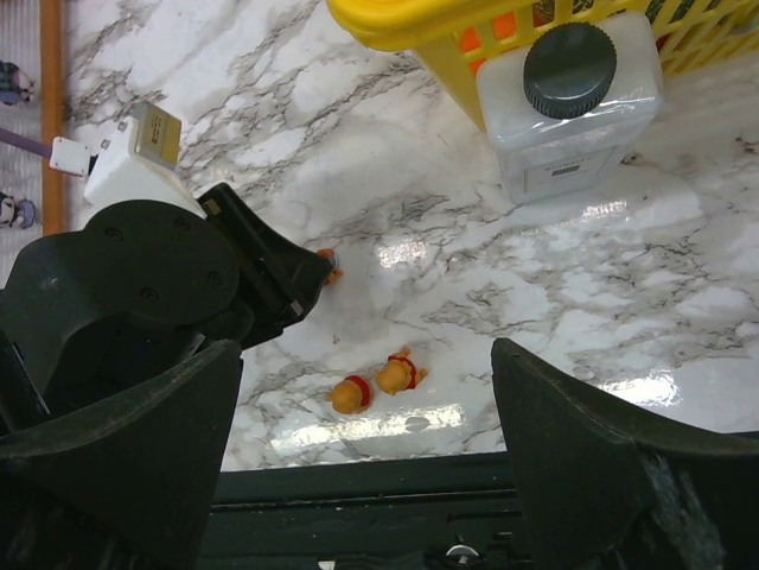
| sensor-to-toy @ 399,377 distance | 0.35 m |
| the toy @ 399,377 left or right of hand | Right |
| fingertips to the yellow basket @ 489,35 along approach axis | 0.12 m |
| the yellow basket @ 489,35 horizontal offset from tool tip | 0.05 m to the right |
